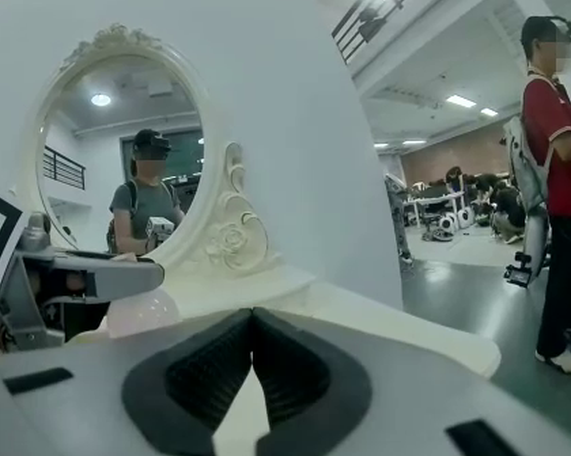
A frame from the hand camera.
the pink container at pixel (137, 310) distance to camera: 6.1 inches.
the surface at (350, 276) distance to camera: 24.5 inches.
the surface at (78, 314) camera distance: 5.1 inches.
the surface at (93, 54) distance from viewpoint: 11.3 inches.
farther one between the surface at (143, 41) and the surface at (403, 128): The surface at (403, 128).
the surface at (225, 373) depth value: 3.3 inches.
